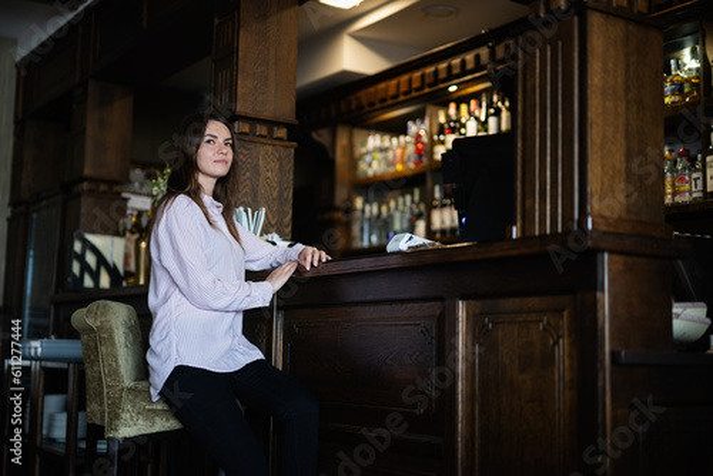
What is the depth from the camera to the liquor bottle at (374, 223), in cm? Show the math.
Edges: (374, 201), (374, 245)
True span across the view ≈ 31.8 cm
Span in the image = 245 − 201 = 44 px
Focal length ≈ 820 px
Distance from the camera = focal length × true span ÷ span in the image = 820 × 31.8 ÷ 44 = 592.6 cm
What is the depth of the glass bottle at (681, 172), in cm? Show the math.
Edges: (682, 148), (682, 202)
True span across the view ≈ 25.5 cm
Span in the image = 202 − 148 = 54 px
Distance from the camera = focal length × true span ÷ span in the image = 820 × 25.5 ÷ 54 = 387.2 cm
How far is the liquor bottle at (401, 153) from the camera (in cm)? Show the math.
Edges: (400, 135), (400, 171)
True span across the view ≈ 24.9 cm
Span in the image = 171 − 135 = 36 px
Distance from the camera = focal length × true span ÷ span in the image = 820 × 24.9 ÷ 36 = 567.2 cm
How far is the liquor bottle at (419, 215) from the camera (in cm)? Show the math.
Edges: (418, 187), (418, 236)
True span across the view ≈ 32.9 cm
Span in the image = 236 − 187 = 49 px
Distance from the camera = focal length × true span ÷ span in the image = 820 × 32.9 ÷ 49 = 550.6 cm
